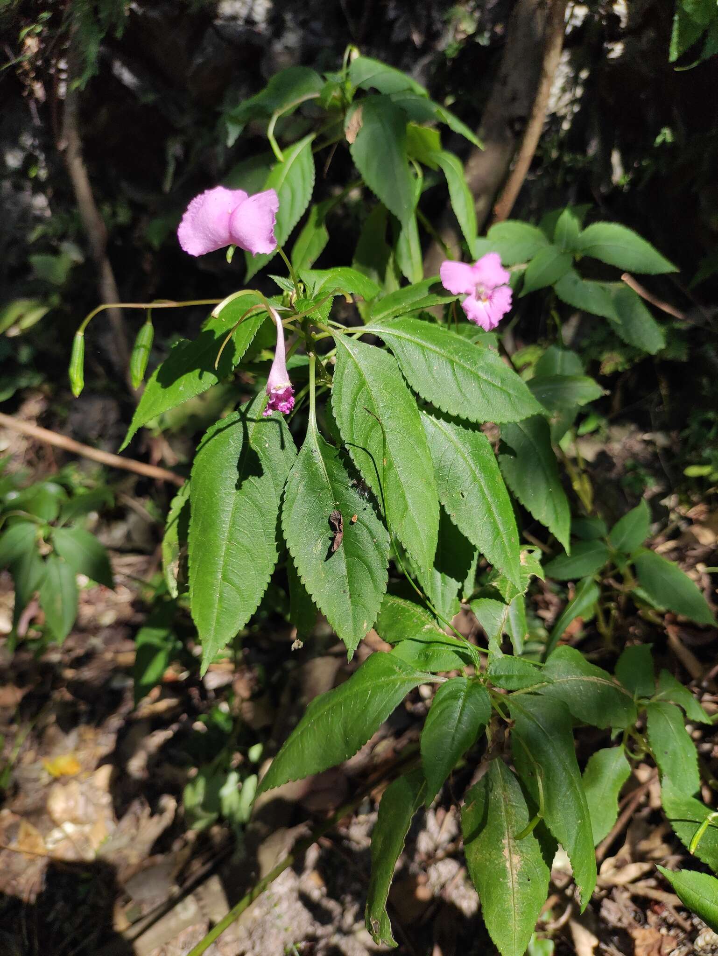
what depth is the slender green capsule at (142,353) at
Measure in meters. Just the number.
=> 0.241
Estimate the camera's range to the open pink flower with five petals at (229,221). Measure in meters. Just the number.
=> 0.218
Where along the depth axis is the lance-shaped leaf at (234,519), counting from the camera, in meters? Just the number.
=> 0.228
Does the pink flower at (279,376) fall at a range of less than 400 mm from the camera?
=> Yes
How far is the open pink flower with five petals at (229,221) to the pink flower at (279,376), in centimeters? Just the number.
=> 5.1
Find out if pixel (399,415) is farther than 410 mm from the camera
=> No
